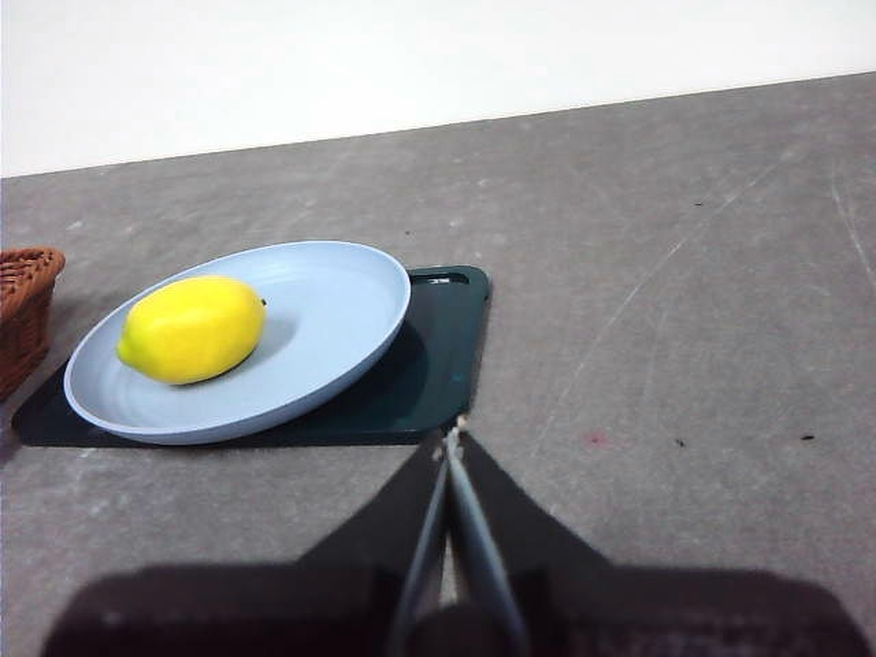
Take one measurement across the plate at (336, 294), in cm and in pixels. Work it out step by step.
Real size ~ 19.4 cm
Opposite edges: (69, 401), (409, 288)
Apparent size = sqrt((409 - 69)**2 + (401 - 288)**2) = 358 px
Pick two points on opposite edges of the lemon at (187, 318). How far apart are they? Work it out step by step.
Real size ~ 5.8 cm
Opposite edges: (178, 280), (202, 379)
Apparent size = sqrt((202 - 178)**2 + (379 - 280)**2) = 102 px
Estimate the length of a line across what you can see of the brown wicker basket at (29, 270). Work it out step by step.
Real size ~ 8.5 cm
Opposite edges: (32, 248), (32, 371)
Apparent size = 371 - 248 = 123 px
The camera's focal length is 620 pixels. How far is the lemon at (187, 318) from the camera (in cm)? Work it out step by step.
Depth = focal length * real size / apparent size = 620 * 5.8 / 102 = 35.3 cm
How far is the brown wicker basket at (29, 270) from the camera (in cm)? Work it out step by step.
Depth = focal length * real size / apparent size = 620 * 8.5 / 123 = 42.8 cm
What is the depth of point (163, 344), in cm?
33.3
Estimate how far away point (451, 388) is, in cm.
32.8
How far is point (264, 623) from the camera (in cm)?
5.2
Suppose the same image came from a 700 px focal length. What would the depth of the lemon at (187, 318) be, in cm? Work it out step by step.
Depth = focal length * real size / apparent size = 700 * 5.8 / 102 = 39.8 cm
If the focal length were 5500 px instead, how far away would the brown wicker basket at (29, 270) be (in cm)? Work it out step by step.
Depth = focal length * real size / apparent size = 5500 * 8.5 / 123 = 380.1 cm
